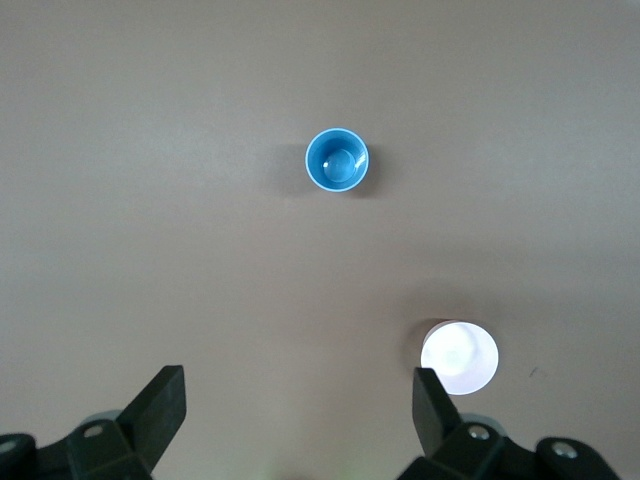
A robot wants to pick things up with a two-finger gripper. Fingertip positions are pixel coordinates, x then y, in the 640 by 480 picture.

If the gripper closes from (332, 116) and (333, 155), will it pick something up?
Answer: Yes

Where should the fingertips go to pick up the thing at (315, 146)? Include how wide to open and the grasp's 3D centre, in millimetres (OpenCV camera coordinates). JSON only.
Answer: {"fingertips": [[337, 154], [338, 116]], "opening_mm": 51, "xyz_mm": [21, -150, 537]}

